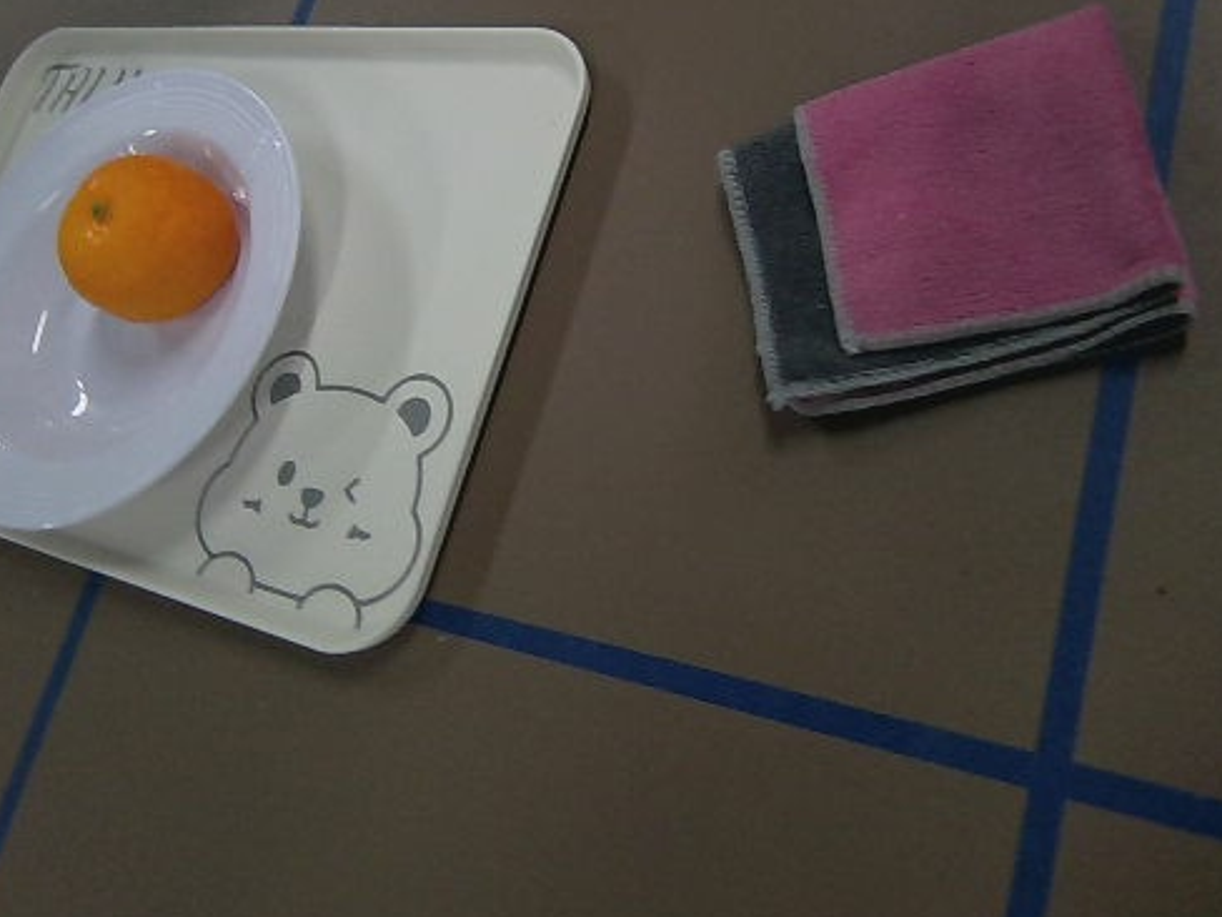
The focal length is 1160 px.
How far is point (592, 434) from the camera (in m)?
0.424
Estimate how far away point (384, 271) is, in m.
0.492
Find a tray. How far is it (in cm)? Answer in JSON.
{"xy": [299, 524], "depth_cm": 46.2}
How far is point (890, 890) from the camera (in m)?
0.330
